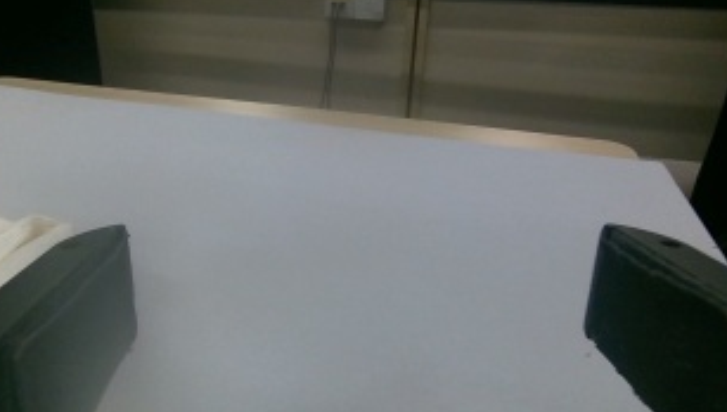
Query: Ranking point column 479, row 408 and point column 275, row 266 by distance from the camera, which comes out farther?
Result: point column 275, row 266
Query: From the camera, how far is point column 107, row 401? Give it in metres.
Result: 0.191
Query: If you measured from the camera, would point column 725, row 105 or point column 240, row 117 be closer?
Result: point column 240, row 117
Query: Distance of point column 718, row 98 from the lens? Give it in metres.
Result: 1.401
Query: what depth is point column 605, row 74 at
Give it in metres.
Result: 1.435
Query: How far from point column 605, row 74 is point column 718, row 98? Give it in metres.
Result: 0.276
Query: how far away is point column 725, row 105 from point column 107, row 401
Give it in metres.
Result: 1.253
